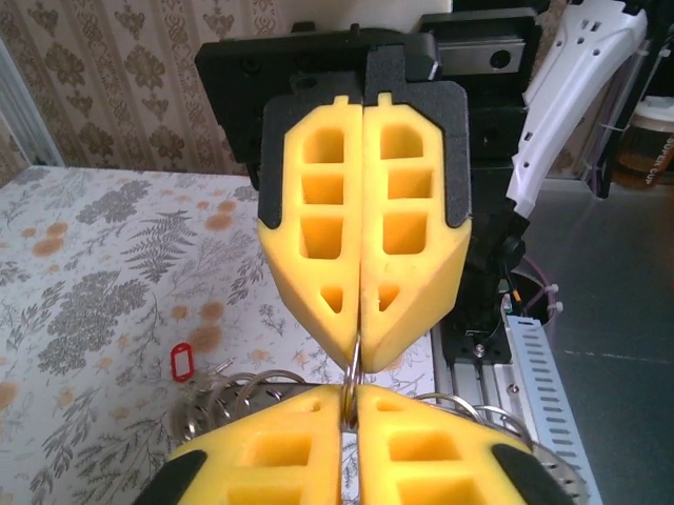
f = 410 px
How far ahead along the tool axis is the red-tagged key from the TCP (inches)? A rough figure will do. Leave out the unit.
11

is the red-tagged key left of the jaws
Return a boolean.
true

